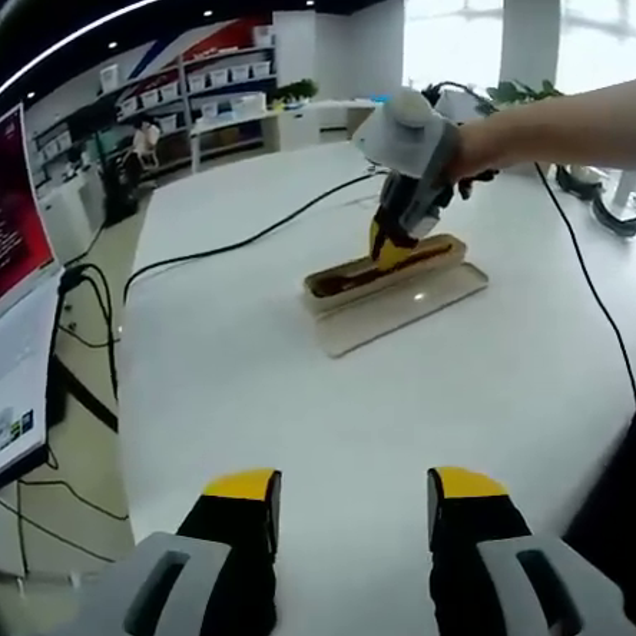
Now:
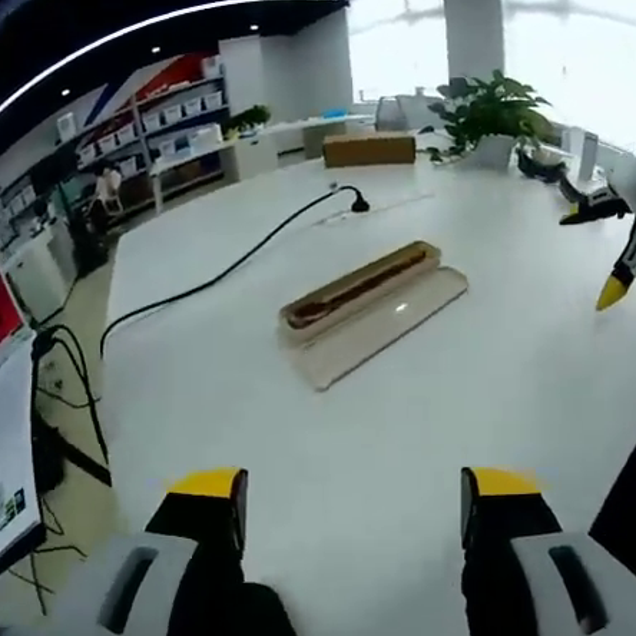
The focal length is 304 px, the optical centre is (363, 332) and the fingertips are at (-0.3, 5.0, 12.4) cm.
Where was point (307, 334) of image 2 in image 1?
[327, 304]
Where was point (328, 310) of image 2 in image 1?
[351, 285]
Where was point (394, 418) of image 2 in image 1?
[398, 396]
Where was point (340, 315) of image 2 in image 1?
[361, 292]
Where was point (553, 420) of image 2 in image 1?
[548, 424]
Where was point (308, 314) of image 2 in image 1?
[331, 286]
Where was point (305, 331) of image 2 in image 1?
[326, 301]
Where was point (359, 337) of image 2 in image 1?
[377, 315]
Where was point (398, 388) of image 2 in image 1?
[407, 368]
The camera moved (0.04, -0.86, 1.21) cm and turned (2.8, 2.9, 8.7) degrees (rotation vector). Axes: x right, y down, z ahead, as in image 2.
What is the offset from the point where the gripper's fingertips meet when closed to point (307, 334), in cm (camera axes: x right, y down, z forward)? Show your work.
Same point in image 1: (327, 304)
Lens distortion: small
Without the rotation = (327, 304) rotated by (-2.8, -2.9, -8.7) degrees = (309, 326)
Parallax in y = 326 − 334 = -8 px, too small to triangulate
Estimated depth ≈ 32.3 cm
Right of the camera ≈ -6.1 cm
Down from the camera ≈ 0.2 cm
Offset = (right, down, depth) − fingertips = (-6.1, 0.2, 32.3) − (-0.3, 5.0, 12.4) = (-5.8, -4.8, 19.9) cm
Is that point where the fingertips would close? no
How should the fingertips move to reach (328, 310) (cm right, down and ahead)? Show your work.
Same point in image 1: (351, 285)
Lens distortion: small
Without the rotation = (351, 285) rotated by (-2.8, -2.9, -8.7) degrees = (330, 303)
Parallax in y = 303 − 310 = -7 px, too small to triangulate
Estimated depth ≈ 34.2 cm
Right of the camera = (x − centre x) × depth ÷ focal length = (328 − 363) × 34.2 ÷ 304 = -3.9 cm
Down from the camera = (y − centre y) × depth ÷ focal length = (310 − 332) × 34.2 ÷ 304 = -2.5 cm
Offset = (right, down, depth) − fingertips = (-3.9, -2.5, 34.2) − (-0.3, 5.0, 12.4) = (-3.6, -7.5, 21.8) cm
Is that point where the fingertips would close? no
